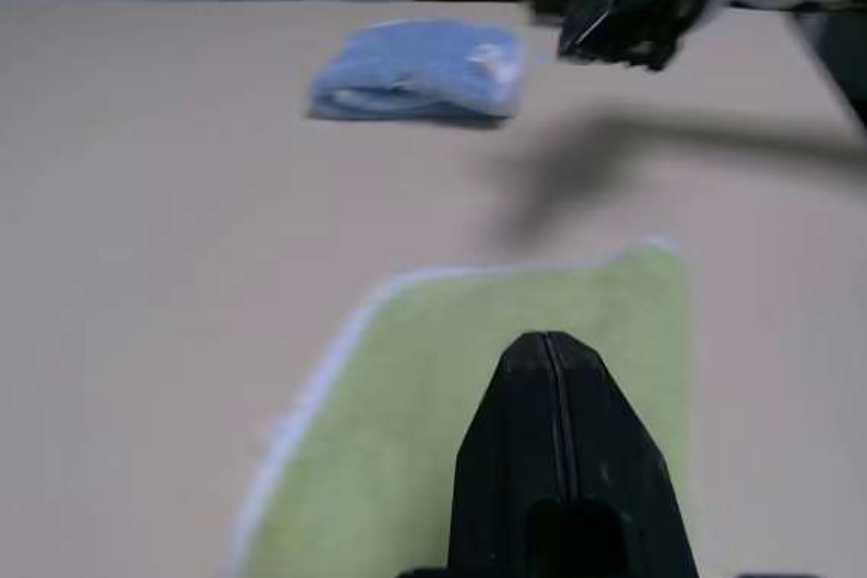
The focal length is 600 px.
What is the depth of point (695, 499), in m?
0.20
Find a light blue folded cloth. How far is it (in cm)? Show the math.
Pixel: (419, 69)
Edges: (324, 68), (522, 74)
Size in pixels = sqrt((522 - 324)^2 + (74 - 68)^2) = 198 px
True size: about 12.5 cm
Depth = focal length * true size / size in pixels = 600 * 12.5 / 198 = 37.9 cm
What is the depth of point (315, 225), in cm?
29.9
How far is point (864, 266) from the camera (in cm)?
28.6
